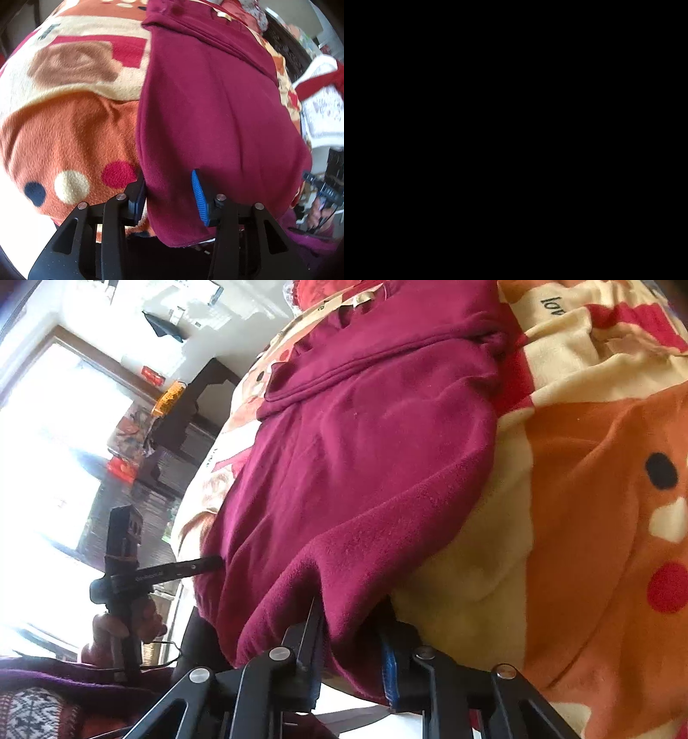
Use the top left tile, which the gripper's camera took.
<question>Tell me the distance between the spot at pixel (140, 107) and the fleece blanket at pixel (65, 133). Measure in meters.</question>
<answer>Just about 0.076 m.</answer>
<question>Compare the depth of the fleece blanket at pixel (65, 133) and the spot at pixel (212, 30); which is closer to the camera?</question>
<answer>It looks like the fleece blanket at pixel (65, 133) is nearer.</answer>
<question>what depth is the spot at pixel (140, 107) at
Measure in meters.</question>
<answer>It's 0.117 m away.</answer>
